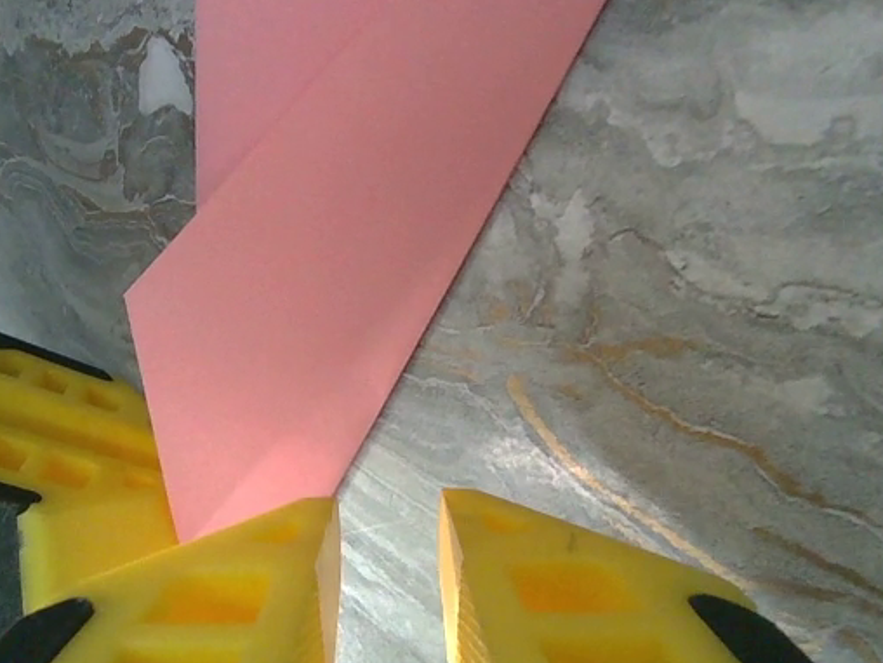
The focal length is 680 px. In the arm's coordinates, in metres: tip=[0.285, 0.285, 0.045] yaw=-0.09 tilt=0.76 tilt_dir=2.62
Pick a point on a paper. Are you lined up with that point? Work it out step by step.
Paper: pixel (282, 315)
Going straight down, the gripper lands at: (500, 457)
Error right in the image ≈ -0.043 m
Error up in the image ≈ 0.020 m
Image right, in the arm's axes = (cos(yaw), sin(yaw)) = (cos(-0.09), sin(-0.09)) = (0.996, -0.090)
Image up, in the arm's axes = (-sin(yaw), cos(yaw)) = (0.090, 0.996)
Move = error right * image right + error up * image up = -0.043 * (0.996, -0.090) + 0.020 * (0.090, 0.996) = (-0.041, 0.024) m
Goal = tip + move = (0.285, 0.285) + (-0.041, 0.024) = (0.244, 0.309) m
Distance to move = sqrt((-0.041)^2 + 0.024^2) = 0.048 m
Lined up (within 0.02 m)? 0.048 >= 0.02, so no
